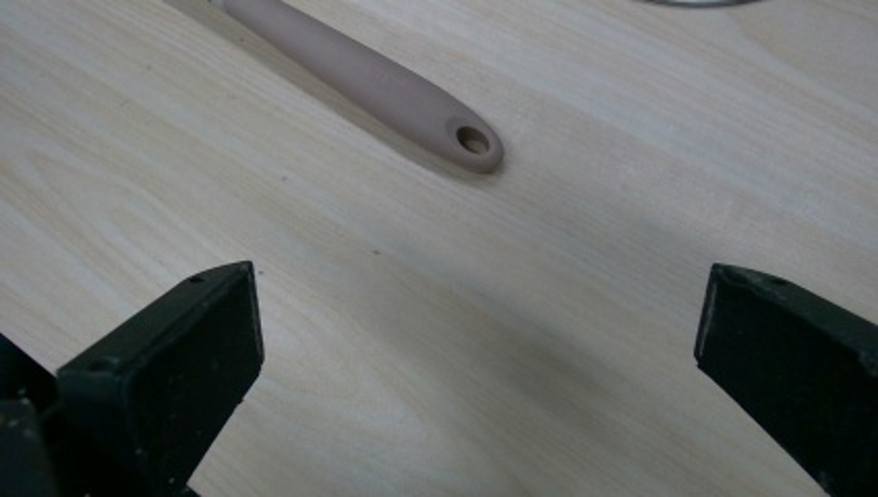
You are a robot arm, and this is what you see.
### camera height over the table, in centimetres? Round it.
about 16 centimetres

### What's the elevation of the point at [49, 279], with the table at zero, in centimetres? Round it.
about 0 centimetres

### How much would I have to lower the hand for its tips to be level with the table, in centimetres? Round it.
about 5 centimetres

